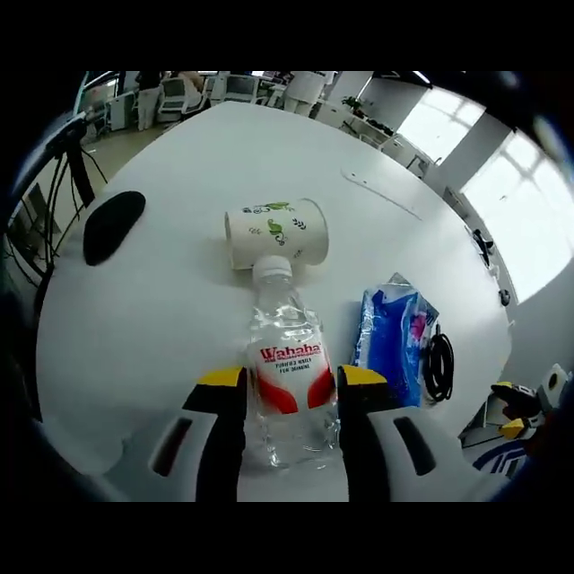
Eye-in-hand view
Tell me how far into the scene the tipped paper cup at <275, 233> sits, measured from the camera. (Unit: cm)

Depth: 14.4 centimeters.

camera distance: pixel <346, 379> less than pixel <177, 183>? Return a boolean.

true

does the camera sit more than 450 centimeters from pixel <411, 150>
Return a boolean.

false

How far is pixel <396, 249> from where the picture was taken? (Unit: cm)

Around 29.8 centimeters.

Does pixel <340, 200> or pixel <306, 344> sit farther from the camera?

Pixel <340, 200> is the farther one.

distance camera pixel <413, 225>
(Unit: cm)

It's about 38.5 centimeters away.

